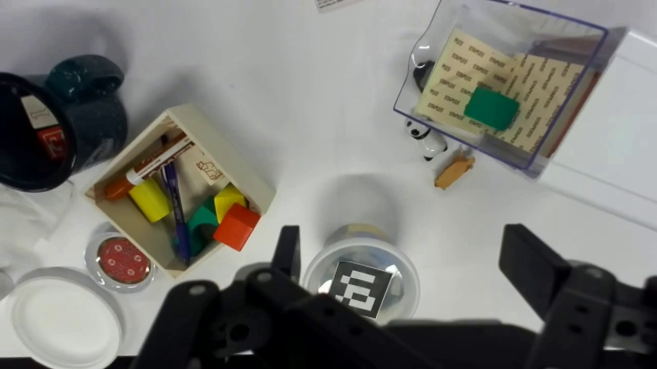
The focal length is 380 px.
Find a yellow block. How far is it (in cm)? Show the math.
Location: (229, 196)
Edges: (215, 209), (240, 193)
Apparent span = sqrt((240 - 215)**2 + (209 - 193)**2) = 30 px
Real span ~ 2.9 cm
Depth = focal length * real span / apparent span = 380 * 2.9 / 30 = 36.7 cm
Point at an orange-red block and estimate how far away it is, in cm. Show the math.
Location: (238, 223)
Edges: (226, 244), (247, 208)
Apparent span = sqrt((247 - 226)**2 + (244 - 208)**2) = 42 px
Real span ~ 3.9 cm
Depth = focal length * real span / apparent span = 380 * 3.9 / 42 = 35.3 cm
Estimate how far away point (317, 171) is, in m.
0.425
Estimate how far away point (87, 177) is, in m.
0.440
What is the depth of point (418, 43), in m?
0.368
